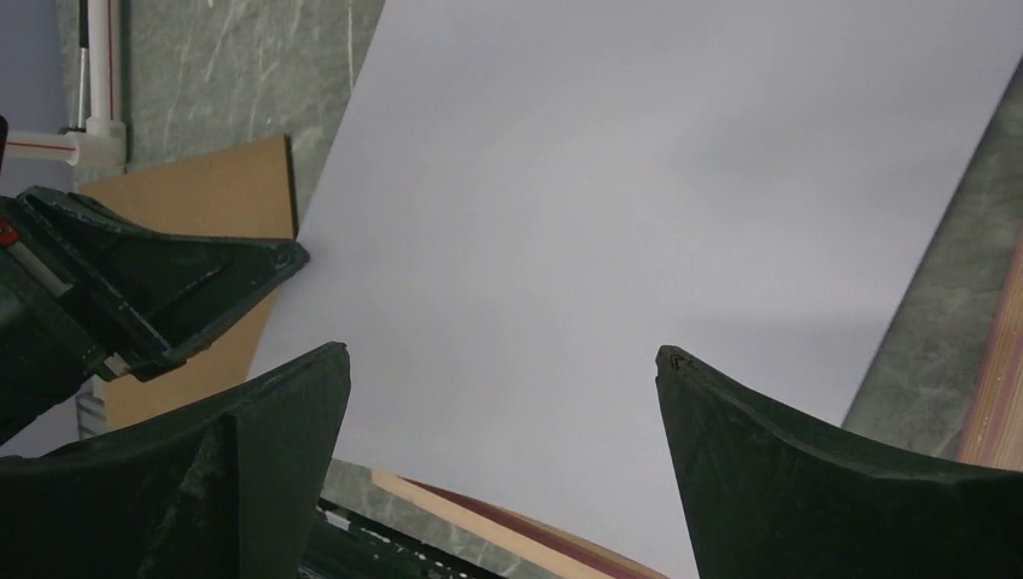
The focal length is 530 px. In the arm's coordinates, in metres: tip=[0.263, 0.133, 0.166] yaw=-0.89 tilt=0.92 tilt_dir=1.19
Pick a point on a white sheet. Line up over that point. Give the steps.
White sheet: at (633, 175)
Going straight down, the gripper lands at: (667, 298)
Offset right in the image ~ -0.020 m
Offset up in the image ~ 0.065 m
Image right, in the arm's axes = (cos(yaw), sin(yaw)) = (cos(-0.89), sin(-0.89)) = (0.629, -0.777)
Image up, in the arm's axes = (-sin(yaw), cos(yaw)) = (0.777, 0.629)
Move = offset right * image right + offset up * image up = -0.020 * (0.629, -0.777) + 0.065 * (0.777, 0.629) = (0.038, 0.056) m
Goal = tip + move = (0.263, 0.133) + (0.038, 0.056) = (0.301, 0.189) m
Length of the move = sqrt(0.038**2 + 0.056**2) = 0.068 m
Lined up already (within 0.02 m)? 0.068 >= 0.02, so no
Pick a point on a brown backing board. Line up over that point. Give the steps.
Brown backing board: at (218, 193)
Going straight down, the gripper lands at: (667, 298)
Offset right in the image ~ -0.417 m
Offset up in the image ~ 0.071 m
Image right, in the arm's axes = (cos(yaw), sin(yaw)) = (cos(-0.89), sin(-0.89)) = (0.629, -0.777)
Image up, in the arm's axes = (-sin(yaw), cos(yaw)) = (0.777, 0.629)
Move = offset right * image right + offset up * image up = -0.417 * (0.629, -0.777) + 0.071 * (0.777, 0.629) = (-0.207, 0.369) m
Goal = tip + move = (0.263, 0.133) + (-0.207, 0.369) = (0.056, 0.502) m
Length of the move = sqrt((-0.207)**2 + 0.369**2) = 0.423 m
Lined up already (within 0.02 m)? 0.423 >= 0.02, so no
